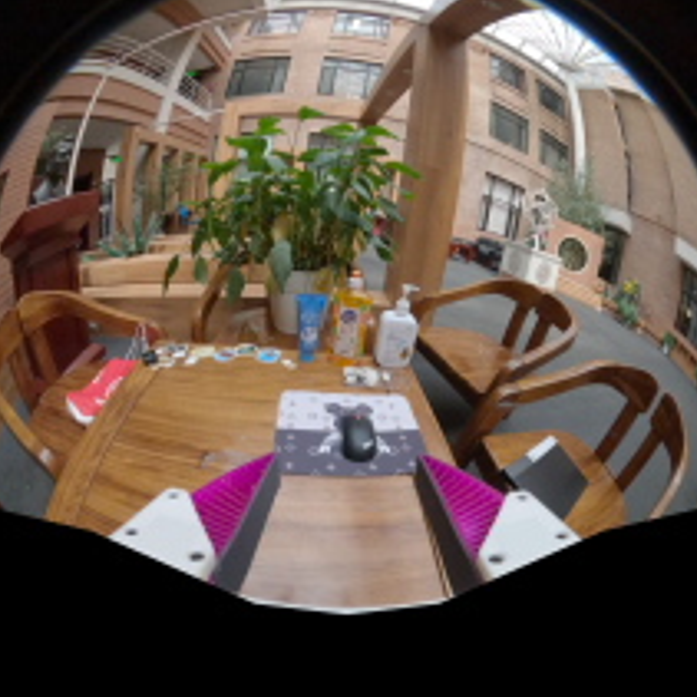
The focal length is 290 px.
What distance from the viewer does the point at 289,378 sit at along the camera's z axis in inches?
24.02

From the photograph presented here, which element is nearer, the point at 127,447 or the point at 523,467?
the point at 127,447

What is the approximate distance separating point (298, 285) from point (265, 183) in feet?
1.303

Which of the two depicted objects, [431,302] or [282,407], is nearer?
[282,407]

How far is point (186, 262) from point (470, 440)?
208.1cm

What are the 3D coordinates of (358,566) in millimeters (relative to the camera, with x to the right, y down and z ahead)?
(12, 264, 275)

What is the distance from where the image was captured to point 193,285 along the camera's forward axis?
1.694m

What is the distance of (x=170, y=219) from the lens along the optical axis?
514.8 cm

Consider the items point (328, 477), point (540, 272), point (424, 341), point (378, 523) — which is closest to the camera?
point (378, 523)

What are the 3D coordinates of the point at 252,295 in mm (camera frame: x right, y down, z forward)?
(-567, -315, 1633)

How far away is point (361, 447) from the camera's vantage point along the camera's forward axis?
433 millimetres

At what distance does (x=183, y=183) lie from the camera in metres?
5.170

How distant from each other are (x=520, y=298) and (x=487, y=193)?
6.401 meters

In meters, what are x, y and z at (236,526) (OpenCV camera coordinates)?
(-0.041, 0.064, 0.084)

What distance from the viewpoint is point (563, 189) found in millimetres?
5331

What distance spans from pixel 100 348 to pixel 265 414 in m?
1.724

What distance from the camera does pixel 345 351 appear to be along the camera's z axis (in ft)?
2.191

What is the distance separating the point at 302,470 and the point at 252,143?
39.85 inches

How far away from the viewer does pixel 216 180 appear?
2.907 ft

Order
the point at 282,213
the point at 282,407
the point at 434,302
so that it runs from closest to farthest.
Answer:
1. the point at 282,407
2. the point at 282,213
3. the point at 434,302

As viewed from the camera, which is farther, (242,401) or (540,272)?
(540,272)

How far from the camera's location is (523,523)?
2.90 inches

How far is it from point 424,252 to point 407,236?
0.142 meters
